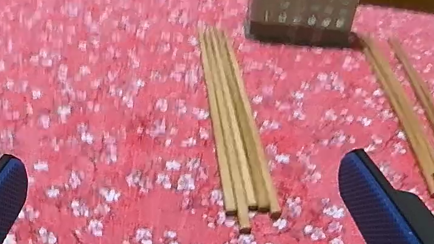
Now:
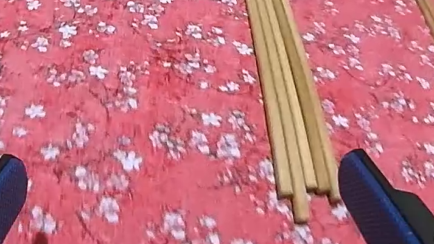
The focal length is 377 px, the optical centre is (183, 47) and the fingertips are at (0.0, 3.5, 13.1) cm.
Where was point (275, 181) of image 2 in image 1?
[223, 204]
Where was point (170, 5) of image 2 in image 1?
[143, 88]
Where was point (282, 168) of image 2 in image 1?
[227, 194]
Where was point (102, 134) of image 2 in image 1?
[90, 179]
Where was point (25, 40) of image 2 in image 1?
[31, 119]
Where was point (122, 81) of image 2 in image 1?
[105, 143]
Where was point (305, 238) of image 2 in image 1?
[249, 243]
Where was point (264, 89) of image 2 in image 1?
[216, 140]
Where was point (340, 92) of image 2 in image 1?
[283, 137]
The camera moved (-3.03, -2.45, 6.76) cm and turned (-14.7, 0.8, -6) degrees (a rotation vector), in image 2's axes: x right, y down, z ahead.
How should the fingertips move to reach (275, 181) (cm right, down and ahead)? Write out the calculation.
In image 1: (223, 204)
Lens distortion: large, but it mostly cancels out here
With the camera's turn undone = (223, 204) rotated by (14.7, -0.8, 6) degrees = (204, 102)
Shift in y = 102 - 181 = -79 px
Pixels from centre = 102 - 47 = 55 px
Depth = (focal length * move down - pixels from centre * move ahead) / shift = (377 * (-2.45) - 55 * 6.76) / (-79) = (-923.65 - 371.8) / (-79) = -1295.45 / (-79) = 16.4 cm
Right of the camera: about 4.3 cm
Down from the camera: about 6.3 cm
Offset = (right, down, depth) - fingertips = (4.3, 6.3, 16.4) - (0.0, 3.5, 13.1) = (4.3, 2.8, 3.3) cm
If I closed now, would that point be between the fingertips? no
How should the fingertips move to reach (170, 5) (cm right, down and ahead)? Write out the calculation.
In image 1: (143, 88)
Lens distortion: small
With the camera's turn undone = (143, 88) rotated by (14.7, -0.8, 6) degrees = (138, -14)
Shift in x = 138 - 170 = -32 px
Pixels from centre = 138 - 183 = -45 px
Depth = (focal length * move right - pixels from centre * move ahead) / shift = (377 * (-3.03) - (-45) * 6.76) / (-32) = (-1142.31 - (-304.2)) / (-32) = -838.11 / (-32) = 26.2 cm
Right of the camera = (x - centre x) * depth / focal length = (170 - 183) * 26.2 / 377 = -0.9 cm
Down from the camera = (y - centre y) * depth / focal length = (5 - 47) * 26.2 / 377 = -2.9 cm
Offset = (right, down, depth) - fingertips = (-0.9, -2.9, 26.2) - (0.0, 3.5, 13.1) = (-0.9, -6.4, 13.1) cm
If I closed now, would that point be between the fingertips? no
